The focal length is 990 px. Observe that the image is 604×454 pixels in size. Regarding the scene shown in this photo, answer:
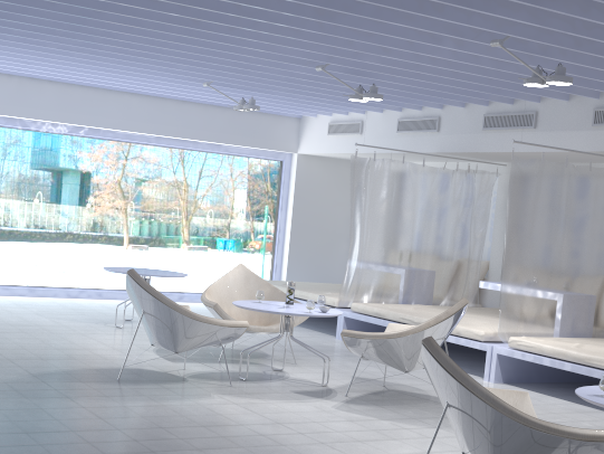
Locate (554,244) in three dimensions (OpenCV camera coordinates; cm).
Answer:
(213, 15, 840)

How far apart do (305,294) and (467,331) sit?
2626 millimetres

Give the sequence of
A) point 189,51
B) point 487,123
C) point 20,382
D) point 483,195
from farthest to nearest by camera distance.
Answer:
point 483,195 > point 487,123 > point 189,51 > point 20,382

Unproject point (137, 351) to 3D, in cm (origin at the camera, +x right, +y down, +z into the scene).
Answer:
(-133, 101, 796)

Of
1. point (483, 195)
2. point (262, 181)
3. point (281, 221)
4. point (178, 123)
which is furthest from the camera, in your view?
point (262, 181)

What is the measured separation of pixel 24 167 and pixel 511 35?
8184 millimetres

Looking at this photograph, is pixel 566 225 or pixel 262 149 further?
pixel 262 149

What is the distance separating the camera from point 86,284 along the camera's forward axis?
13.3 metres

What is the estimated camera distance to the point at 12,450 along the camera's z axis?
4.60 metres

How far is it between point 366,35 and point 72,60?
11.9 ft

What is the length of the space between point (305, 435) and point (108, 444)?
116 cm

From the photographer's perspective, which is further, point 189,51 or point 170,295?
point 170,295

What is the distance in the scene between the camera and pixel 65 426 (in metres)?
5.17

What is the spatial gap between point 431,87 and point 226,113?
388 cm

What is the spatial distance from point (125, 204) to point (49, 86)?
109 inches

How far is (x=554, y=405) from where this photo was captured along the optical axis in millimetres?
7278

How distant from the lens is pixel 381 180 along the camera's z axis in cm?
1013

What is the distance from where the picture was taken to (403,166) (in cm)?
1030

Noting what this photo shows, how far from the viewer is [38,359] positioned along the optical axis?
7153mm

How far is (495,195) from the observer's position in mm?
11430

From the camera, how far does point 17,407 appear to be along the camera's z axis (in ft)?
18.1

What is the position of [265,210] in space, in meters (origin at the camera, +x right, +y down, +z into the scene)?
(-0.55, -0.24, 14.72)

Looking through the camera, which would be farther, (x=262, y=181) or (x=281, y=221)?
(x=262, y=181)
